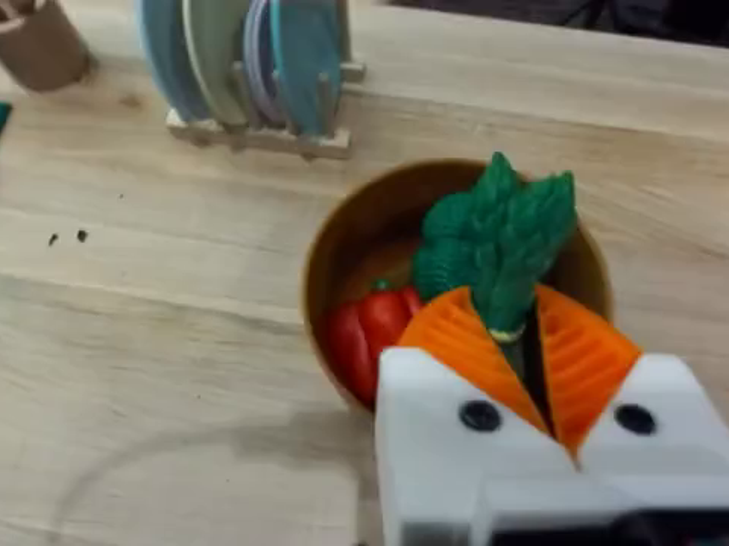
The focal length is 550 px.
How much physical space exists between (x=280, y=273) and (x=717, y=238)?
0.287 meters

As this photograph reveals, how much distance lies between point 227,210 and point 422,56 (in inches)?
7.49

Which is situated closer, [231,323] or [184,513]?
[184,513]

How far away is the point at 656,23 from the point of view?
138.1 cm

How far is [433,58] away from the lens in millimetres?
422

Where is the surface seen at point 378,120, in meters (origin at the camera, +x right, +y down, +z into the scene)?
(0.010, -0.110, 0.401)

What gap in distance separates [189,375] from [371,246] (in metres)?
0.135

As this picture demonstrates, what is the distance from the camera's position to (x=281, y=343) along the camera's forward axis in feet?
1.111

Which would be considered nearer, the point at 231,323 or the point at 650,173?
the point at 231,323

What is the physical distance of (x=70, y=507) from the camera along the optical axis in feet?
0.997

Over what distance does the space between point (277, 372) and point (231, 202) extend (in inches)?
4.83

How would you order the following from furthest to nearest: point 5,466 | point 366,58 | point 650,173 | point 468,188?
1. point 366,58
2. point 650,173
3. point 5,466
4. point 468,188

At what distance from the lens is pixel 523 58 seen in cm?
42.1

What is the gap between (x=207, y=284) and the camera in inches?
13.93

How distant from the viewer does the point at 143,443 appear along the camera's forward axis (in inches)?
12.47

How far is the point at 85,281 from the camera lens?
35.6 centimetres

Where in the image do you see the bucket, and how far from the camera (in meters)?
(342, 258), 0.294 meters

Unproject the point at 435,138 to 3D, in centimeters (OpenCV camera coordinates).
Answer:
(5.0, -9.6, 39.4)
